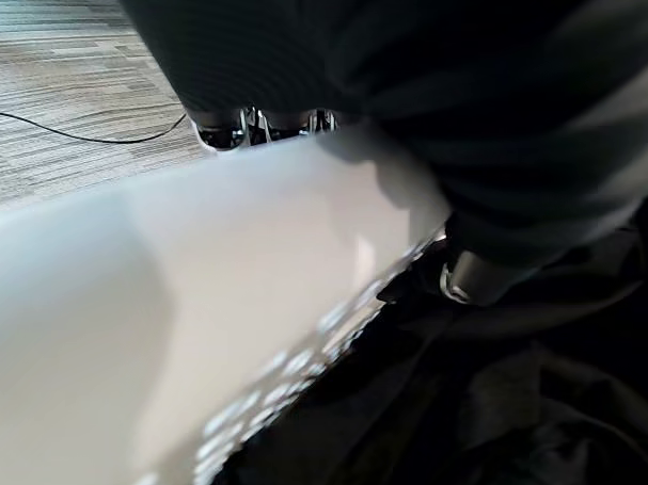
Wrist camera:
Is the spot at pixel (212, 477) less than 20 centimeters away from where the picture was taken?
yes
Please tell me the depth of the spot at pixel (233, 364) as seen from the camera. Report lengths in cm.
About 5.1 centimeters.
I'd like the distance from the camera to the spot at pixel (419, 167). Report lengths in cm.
I'd say 7.0 centimeters.
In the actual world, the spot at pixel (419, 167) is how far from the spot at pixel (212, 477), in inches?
Close to 5.2 inches.
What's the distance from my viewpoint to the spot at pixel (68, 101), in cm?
Its depth is about 88.8 centimeters.
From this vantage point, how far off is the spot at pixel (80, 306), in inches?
Close to 1.7 inches.
